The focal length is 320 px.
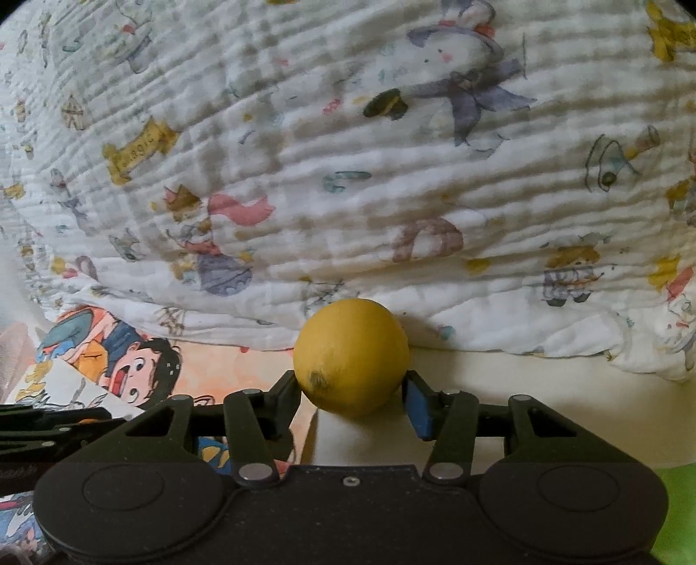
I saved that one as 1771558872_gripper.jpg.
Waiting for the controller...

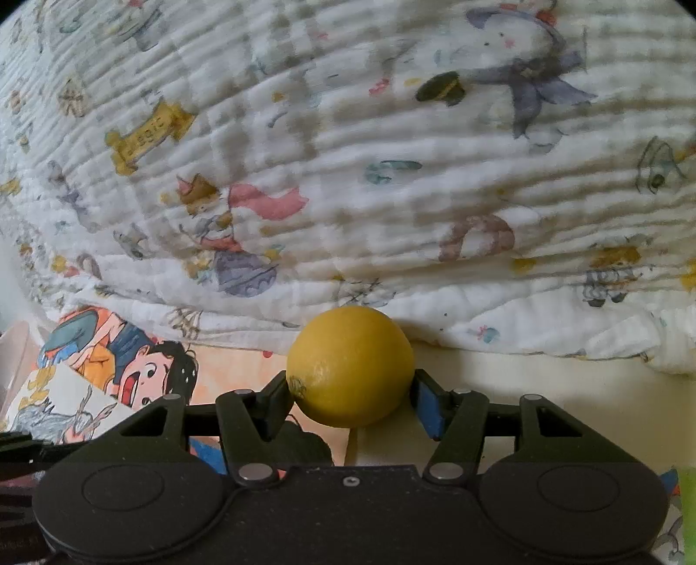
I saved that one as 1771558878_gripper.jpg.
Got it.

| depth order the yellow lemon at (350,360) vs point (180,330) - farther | point (180,330) |
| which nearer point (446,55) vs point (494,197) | point (446,55) |
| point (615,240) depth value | 4.8 inches |
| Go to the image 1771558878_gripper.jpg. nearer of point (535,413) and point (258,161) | point (535,413) |
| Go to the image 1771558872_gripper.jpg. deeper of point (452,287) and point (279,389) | point (452,287) |
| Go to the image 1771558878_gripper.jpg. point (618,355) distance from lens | 5.4 inches |
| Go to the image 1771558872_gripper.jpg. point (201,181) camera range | 6.3 inches |
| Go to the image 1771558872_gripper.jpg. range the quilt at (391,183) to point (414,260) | 1.7 inches |
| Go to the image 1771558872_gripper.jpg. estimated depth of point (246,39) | 4.3 inches |
